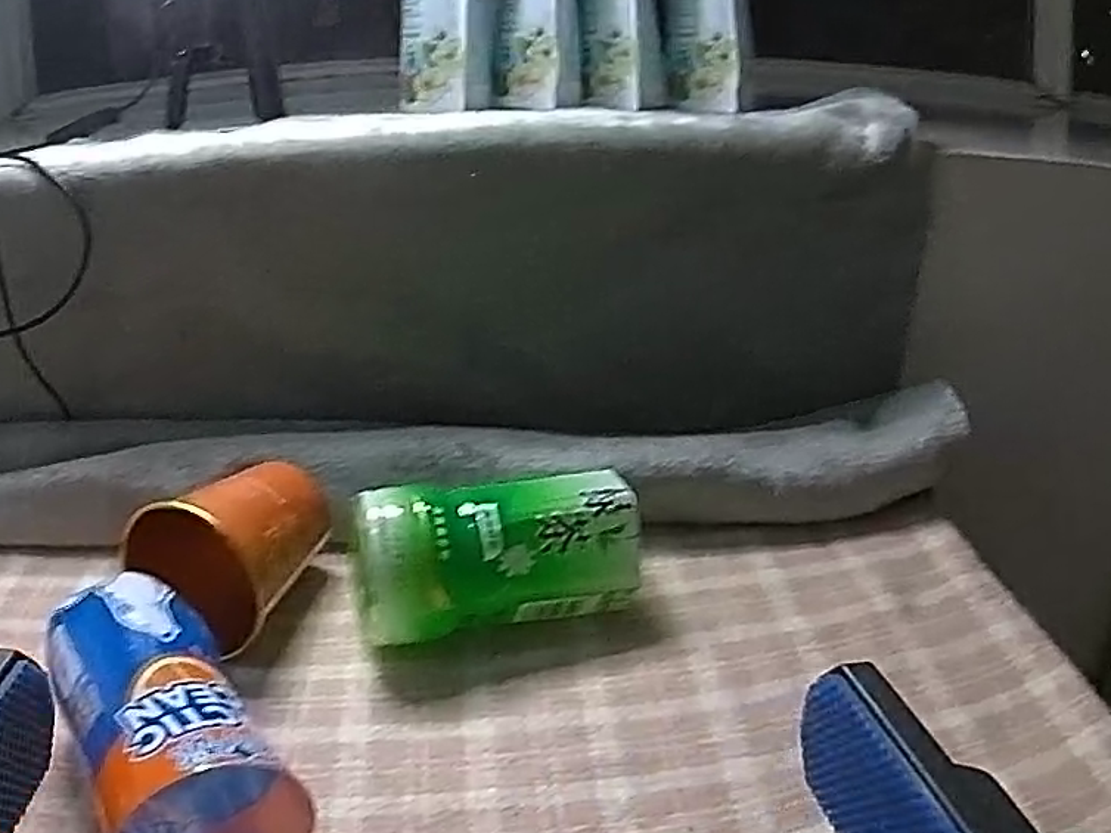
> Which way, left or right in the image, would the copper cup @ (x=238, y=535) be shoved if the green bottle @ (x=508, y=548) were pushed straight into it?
left
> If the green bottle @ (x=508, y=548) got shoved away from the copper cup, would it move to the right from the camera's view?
yes
